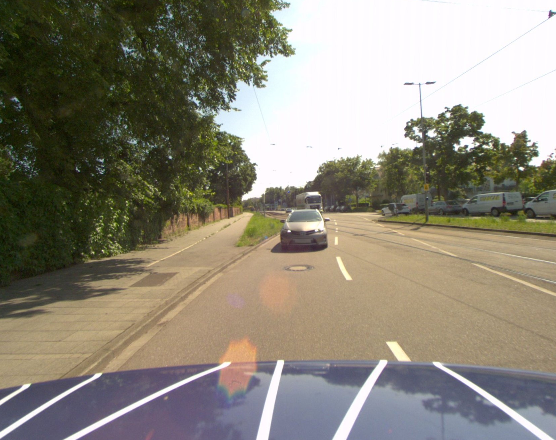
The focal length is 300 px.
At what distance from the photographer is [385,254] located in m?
10.1

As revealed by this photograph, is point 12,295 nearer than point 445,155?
Yes

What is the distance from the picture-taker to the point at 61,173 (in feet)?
27.5

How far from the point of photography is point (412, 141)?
36321 mm

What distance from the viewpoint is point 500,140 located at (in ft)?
104

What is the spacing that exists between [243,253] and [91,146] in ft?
21.5

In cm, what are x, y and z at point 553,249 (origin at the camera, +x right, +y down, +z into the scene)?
(842, 91, 924)

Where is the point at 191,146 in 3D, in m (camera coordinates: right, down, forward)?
(-2.74, -2.33, 9.60)

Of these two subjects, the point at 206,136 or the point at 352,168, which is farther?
the point at 352,168

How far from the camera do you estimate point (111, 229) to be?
33.2ft

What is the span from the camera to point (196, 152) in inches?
346

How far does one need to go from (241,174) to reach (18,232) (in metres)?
52.9

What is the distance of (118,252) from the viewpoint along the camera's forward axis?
11.4 m

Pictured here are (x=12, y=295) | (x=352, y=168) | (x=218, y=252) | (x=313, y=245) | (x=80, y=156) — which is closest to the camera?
(x=12, y=295)

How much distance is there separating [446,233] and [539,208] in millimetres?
10730

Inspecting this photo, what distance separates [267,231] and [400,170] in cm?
3287

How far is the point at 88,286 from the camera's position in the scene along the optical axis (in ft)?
21.7

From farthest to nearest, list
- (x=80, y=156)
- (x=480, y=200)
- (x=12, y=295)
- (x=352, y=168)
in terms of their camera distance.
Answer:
(x=352, y=168) > (x=480, y=200) > (x=80, y=156) > (x=12, y=295)

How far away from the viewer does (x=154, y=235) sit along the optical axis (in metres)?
15.6

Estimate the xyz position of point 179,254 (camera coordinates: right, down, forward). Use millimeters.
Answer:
(-3540, 1241, 11057)

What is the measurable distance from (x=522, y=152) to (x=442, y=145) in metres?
9.60

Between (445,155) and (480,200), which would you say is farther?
(445,155)

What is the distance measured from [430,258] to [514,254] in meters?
2.53
